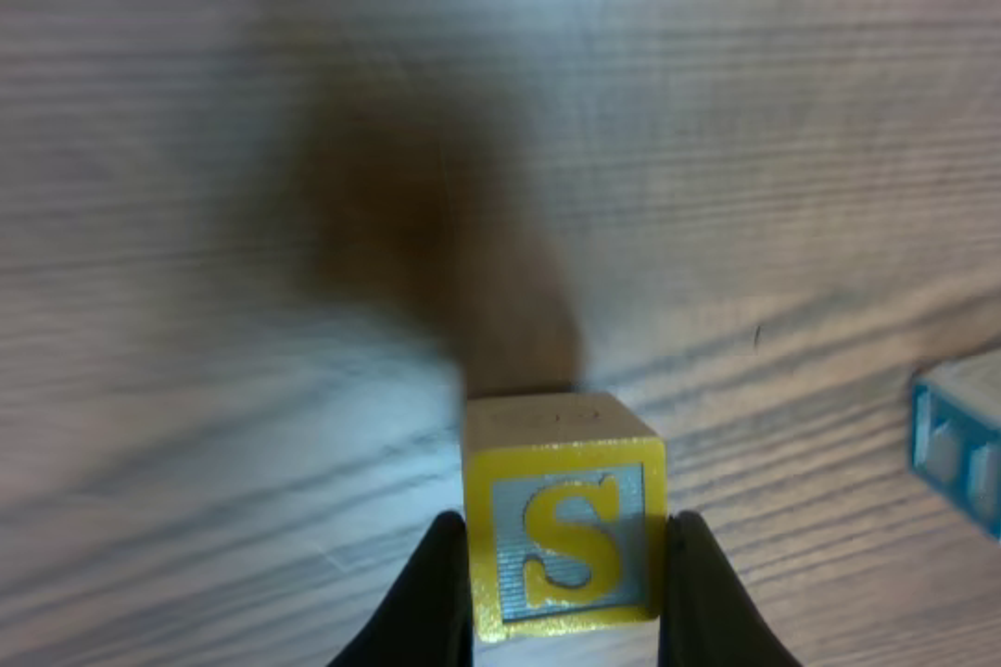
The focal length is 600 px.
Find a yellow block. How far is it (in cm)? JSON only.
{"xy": [562, 454], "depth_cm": 8.7}
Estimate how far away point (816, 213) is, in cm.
12.4
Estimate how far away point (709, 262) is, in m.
0.124
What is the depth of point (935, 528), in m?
0.170
